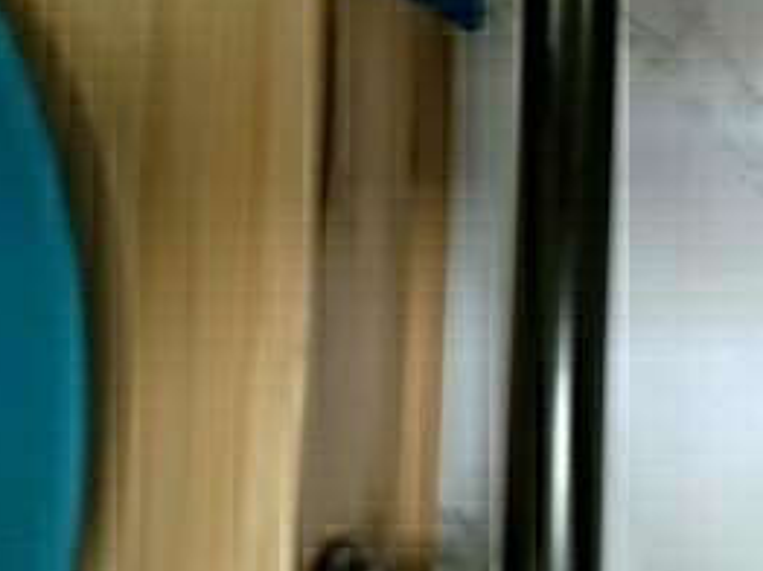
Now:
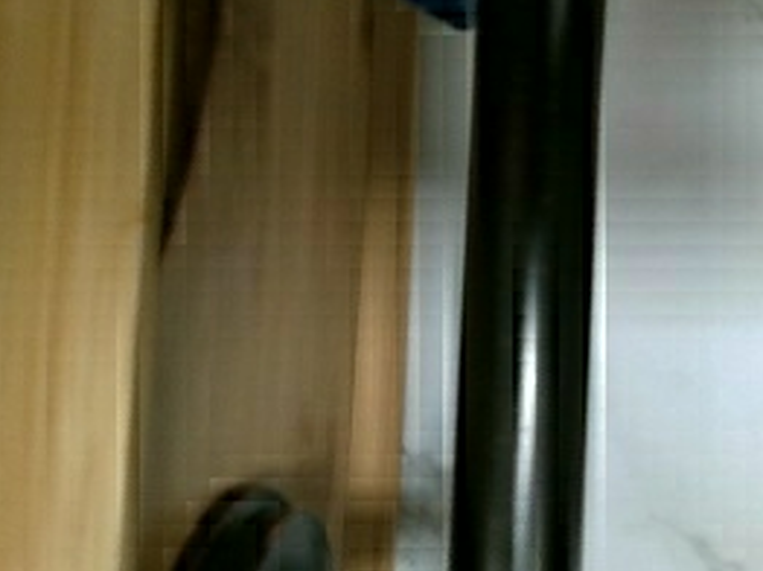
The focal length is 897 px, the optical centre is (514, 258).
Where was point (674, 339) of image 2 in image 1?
[664, 413]
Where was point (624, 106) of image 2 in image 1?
[623, 219]
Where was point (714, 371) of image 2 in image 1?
[698, 440]
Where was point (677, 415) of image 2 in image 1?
[666, 477]
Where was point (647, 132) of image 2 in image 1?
[642, 241]
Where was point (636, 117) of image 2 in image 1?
[632, 229]
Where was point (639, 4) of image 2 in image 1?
[634, 136]
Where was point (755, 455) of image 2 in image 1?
[732, 511]
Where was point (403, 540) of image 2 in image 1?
out of view
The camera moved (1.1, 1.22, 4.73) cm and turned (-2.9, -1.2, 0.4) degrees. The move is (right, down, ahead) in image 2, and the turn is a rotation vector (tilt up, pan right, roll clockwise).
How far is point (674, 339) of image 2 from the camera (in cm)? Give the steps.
Match in image 1: (664, 413)
Lens distortion: small
Corrected for the turn = (664, 413) rotated by (2.9, 1.2, -0.4) degrees = (683, 366)
Disparity in y = 366 - 339 = 27 px
Pixels from centre = 366 - 258 = 108 px
Depth = (focal length * move down - pixels from centre * move ahead) / disparity = (897 * 1.22 - 108 * 4.73) / 27 = (1094.34 - 510.84) / 27 = 583.5 / 27 = 21.6 cm
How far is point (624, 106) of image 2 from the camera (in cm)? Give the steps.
Match in image 1: (623, 219)
Lens distortion: small
Corrected for the turn = (623, 219) rotated by (2.9, 1.2, -0.4) degrees = (642, 172)
Disparity in y = 172 - 106 = 66 px
Pixels from centre = 172 - 258 = -86 px
Depth = (focal length * move down - pixels from centre * move ahead) / disparity = (897 * 1.22 - (-86) * 4.73) / 66 = (1094.34 - (-406.78)) / 66 = 1501.12 / 66 = 22.7 cm
